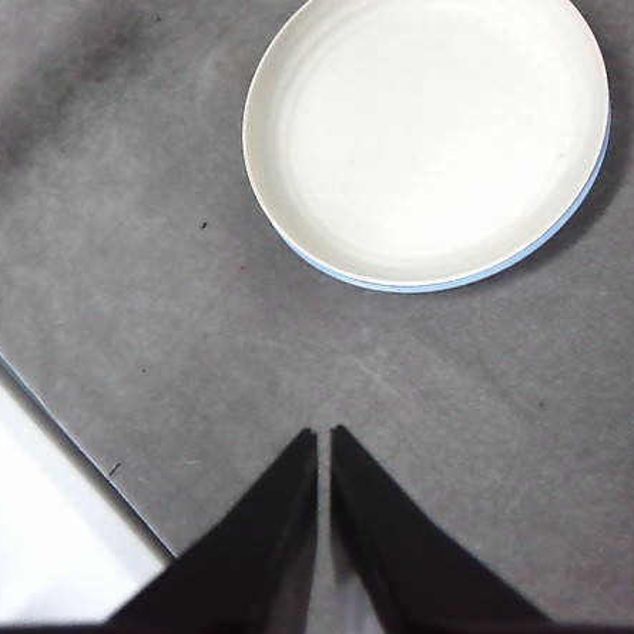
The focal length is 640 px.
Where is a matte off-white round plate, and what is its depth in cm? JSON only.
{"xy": [428, 114], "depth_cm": 38.6}
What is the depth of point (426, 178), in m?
0.373
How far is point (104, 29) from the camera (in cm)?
49.6
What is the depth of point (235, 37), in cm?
45.7
